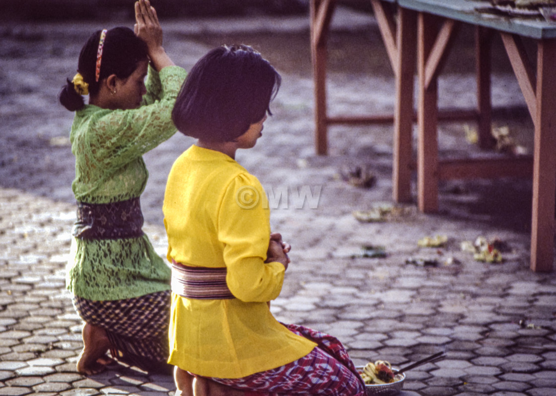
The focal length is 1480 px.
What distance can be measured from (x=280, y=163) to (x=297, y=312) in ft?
22.4

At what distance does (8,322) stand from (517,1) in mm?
3760

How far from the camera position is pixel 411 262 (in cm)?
937

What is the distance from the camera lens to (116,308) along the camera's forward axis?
20.4ft

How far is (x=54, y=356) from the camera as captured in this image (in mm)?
6844

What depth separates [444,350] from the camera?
6.90m

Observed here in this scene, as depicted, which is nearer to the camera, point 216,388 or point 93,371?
point 216,388

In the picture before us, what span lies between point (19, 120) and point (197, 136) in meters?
14.3

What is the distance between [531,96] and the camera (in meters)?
8.53

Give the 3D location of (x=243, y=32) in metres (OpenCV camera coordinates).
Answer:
(-0.77, -3.78, 33.75)

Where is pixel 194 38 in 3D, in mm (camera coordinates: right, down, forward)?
(-1781, -3413, 31734)

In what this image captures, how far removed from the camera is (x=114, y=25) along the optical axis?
3341 centimetres

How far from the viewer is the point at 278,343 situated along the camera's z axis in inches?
179

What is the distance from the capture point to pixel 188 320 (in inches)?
179

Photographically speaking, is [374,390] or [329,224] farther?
[329,224]

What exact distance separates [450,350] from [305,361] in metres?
2.43

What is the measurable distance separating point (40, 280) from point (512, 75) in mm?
15914

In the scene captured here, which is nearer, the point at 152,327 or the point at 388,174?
the point at 152,327

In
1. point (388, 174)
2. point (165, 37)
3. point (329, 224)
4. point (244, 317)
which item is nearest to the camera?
point (244, 317)

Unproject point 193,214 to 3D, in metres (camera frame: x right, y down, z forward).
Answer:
(-0.25, 0.05, 4.37)

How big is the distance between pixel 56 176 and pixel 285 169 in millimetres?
2178

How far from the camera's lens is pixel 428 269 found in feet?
30.0

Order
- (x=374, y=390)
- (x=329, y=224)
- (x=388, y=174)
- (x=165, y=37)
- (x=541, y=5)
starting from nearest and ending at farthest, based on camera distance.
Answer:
(x=374, y=390), (x=541, y=5), (x=329, y=224), (x=388, y=174), (x=165, y=37)
